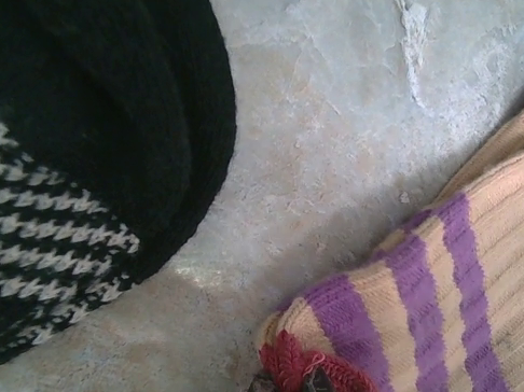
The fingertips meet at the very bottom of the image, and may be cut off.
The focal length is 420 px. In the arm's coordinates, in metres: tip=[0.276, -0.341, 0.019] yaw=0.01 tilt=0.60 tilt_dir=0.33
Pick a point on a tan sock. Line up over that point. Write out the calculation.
Tan sock: pixel (479, 298)
Spot straight below the gripper: (289, 390)
Offset right in the image ≈ 0.073 m
Offset up in the image ≈ 0.003 m
Image right, in the arm's axes = (cos(yaw), sin(yaw)) = (cos(0.01), sin(0.01)) = (1.000, 0.010)
Image up, in the arm's axes = (-sin(yaw), cos(yaw)) = (-0.010, 1.000)
Move = offset right × image right + offset up × image up = 0.073 × (1.000, 0.010) + 0.003 × (-0.010, 1.000) = (0.073, 0.004) m
Target = tip + move = (0.276, -0.341) + (0.073, 0.004) = (0.349, -0.337) m
Distance to move = √(0.073² + 0.004²) = 0.073 m
Lined up already (within 0.02 m)? 0.073 ≥ 0.02, so no
